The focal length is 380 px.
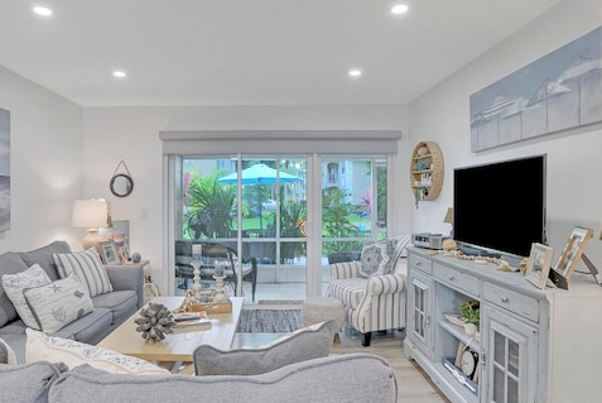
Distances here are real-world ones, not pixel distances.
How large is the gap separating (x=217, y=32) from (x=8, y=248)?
100 inches

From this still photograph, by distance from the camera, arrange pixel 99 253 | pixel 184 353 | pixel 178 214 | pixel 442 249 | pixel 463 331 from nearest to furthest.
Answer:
pixel 184 353, pixel 463 331, pixel 442 249, pixel 99 253, pixel 178 214

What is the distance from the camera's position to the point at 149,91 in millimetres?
3855

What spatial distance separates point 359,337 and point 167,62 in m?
3.02

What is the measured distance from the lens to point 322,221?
4677 mm

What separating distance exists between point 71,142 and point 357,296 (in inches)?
138

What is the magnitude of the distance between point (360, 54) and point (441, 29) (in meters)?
0.61

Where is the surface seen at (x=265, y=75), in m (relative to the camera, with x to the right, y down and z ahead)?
(-0.32, -1.12, 3.44)

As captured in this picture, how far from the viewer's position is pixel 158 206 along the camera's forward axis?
175 inches

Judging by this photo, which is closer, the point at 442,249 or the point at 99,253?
the point at 442,249

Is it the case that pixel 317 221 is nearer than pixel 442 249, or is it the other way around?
pixel 442 249

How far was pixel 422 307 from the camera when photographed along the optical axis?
3.05m

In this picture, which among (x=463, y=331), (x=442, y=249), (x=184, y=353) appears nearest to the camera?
(x=184, y=353)

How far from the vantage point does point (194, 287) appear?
3037mm

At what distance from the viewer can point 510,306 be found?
1.99m

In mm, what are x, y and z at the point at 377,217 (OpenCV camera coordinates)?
(916, 202, 4745)

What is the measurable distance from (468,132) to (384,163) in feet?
4.90

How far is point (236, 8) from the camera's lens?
2.24 metres

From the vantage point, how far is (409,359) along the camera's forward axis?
3248 mm

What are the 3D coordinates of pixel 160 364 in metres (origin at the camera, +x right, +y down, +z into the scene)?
(-0.88, 1.02, 2.32)

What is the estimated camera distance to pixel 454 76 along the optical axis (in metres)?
3.55

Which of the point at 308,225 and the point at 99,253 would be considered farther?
the point at 308,225

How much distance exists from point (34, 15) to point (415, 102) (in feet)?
12.0
